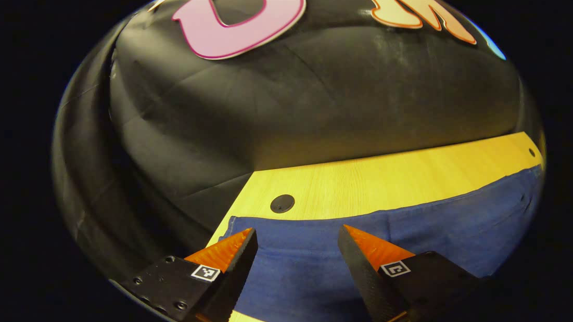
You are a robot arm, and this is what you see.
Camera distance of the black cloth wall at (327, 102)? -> 29.0 centimeters
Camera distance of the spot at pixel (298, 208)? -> 30.0 centimeters
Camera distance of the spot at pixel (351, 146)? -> 34.2 centimeters
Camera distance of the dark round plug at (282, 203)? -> 32.6 centimeters
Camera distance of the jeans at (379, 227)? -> 20.0 centimeters
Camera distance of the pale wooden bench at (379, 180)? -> 28.9 centimeters
